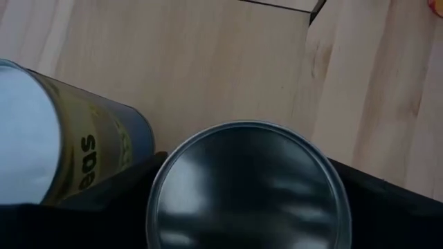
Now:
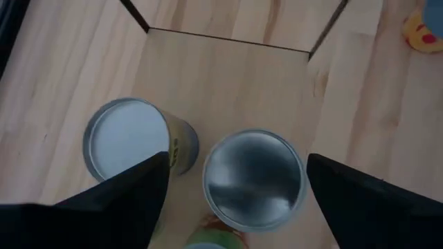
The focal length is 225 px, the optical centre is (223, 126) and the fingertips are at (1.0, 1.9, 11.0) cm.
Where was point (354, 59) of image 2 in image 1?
[365, 27]
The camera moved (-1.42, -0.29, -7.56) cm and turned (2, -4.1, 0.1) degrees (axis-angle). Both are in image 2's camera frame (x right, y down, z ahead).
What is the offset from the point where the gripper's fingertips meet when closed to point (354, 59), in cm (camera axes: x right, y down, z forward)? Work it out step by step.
Same point in image 1: (365, 27)
Lens distortion: small
Corrected for the turn = (365, 27) rotated by (-2, 4.1, -0.1) degrees = (386, 31)
Shift in x = 386 - 354 = 32 px
Pixels from centre = 386 - 223 = 163 px
Depth = (focal length · move right - pixels from centre · move ahead) / shift = (225 · (-1.42) - 163 · (-7.56)) / 32 = (-319.5 - (-1232.28)) / 32 = 912.78 / 32 = 28.5 cm
Right of the camera ≈ 16.9 cm
Down from the camera ≈ -8.6 cm
From the fingertips = (right, down, depth) - fingertips = (16.9, -8.6, 28.5) - (1.0, 1.9, 11.0) = (15.9, -10.5, 17.5) cm
Between the fingers? no
